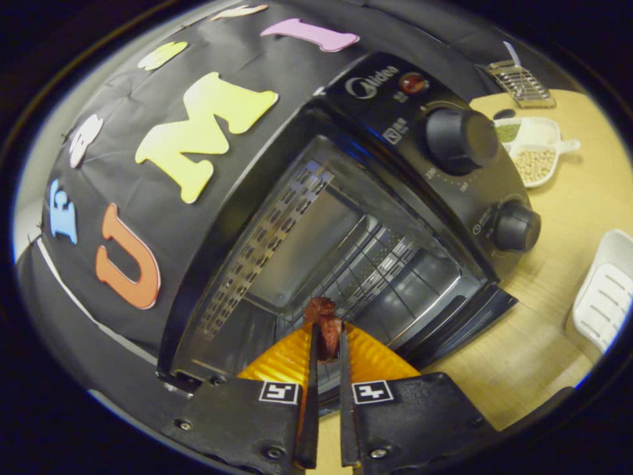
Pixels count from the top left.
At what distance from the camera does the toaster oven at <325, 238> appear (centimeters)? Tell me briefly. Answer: Around 31.9 centimeters.
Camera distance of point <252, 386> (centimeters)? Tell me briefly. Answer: Point <252, 386> sits about 6.1 centimeters away.
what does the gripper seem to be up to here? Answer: it seems to be moving a reddish-brown item into or out of the toaster oven.
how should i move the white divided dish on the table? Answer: keep it level so the small beans or grains in it don't spill out.
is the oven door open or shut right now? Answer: it's open
